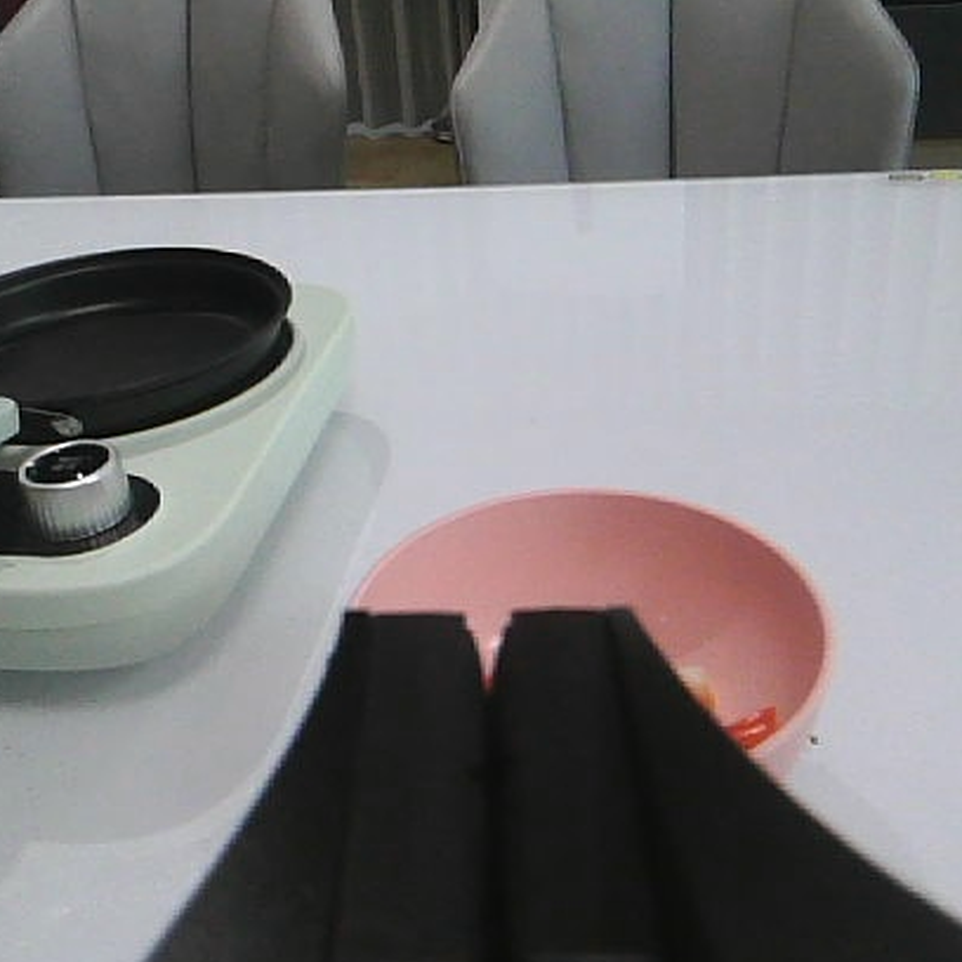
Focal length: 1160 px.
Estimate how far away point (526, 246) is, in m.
0.792
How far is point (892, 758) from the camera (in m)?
0.351
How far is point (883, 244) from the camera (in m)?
0.761
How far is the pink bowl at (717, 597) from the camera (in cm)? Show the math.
Real span ≈ 12.7 cm
Edges: (430, 525), (825, 673)
Span in the image = sqrt((825 - 430)^2 + (673 - 525)^2) = 422 px
Depth = focal length * real span / span in the image = 1160 * 12.7 / 422 = 34.9 cm
